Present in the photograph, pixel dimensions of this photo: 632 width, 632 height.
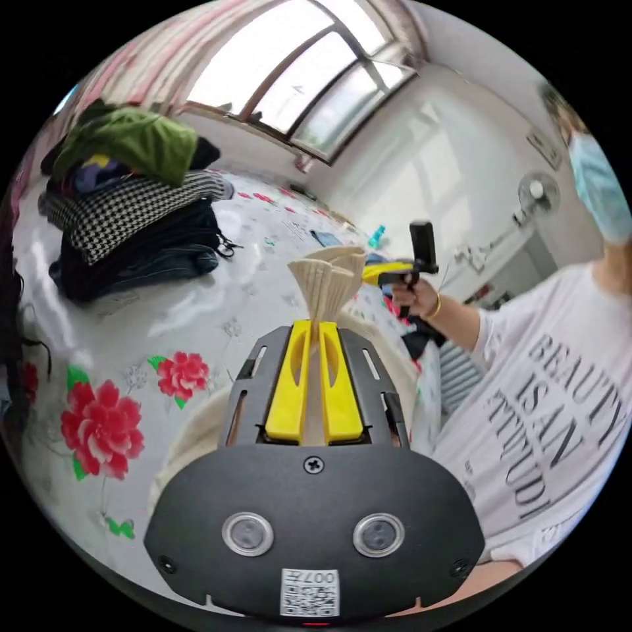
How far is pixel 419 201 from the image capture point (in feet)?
4.797

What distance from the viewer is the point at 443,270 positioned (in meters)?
1.619

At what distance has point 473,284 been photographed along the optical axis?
149.5 cm

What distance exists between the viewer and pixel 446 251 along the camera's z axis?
153.9 cm

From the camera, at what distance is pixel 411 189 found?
4.728 feet

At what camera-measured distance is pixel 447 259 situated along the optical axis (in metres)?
1.553

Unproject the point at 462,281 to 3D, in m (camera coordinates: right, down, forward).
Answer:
(1.501, -0.415, 1.550)

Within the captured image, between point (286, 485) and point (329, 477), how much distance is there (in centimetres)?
1.3

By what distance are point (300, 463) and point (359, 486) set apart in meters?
0.020

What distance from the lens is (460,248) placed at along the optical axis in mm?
1437

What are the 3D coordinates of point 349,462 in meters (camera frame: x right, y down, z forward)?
(0.010, 0.044, 0.048)

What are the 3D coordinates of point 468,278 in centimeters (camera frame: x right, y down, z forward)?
(155.1, -44.5, 150.3)

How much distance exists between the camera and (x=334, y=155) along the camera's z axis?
1286 millimetres

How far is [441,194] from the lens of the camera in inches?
52.06

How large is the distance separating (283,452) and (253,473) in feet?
0.039

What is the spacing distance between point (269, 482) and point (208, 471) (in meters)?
0.021
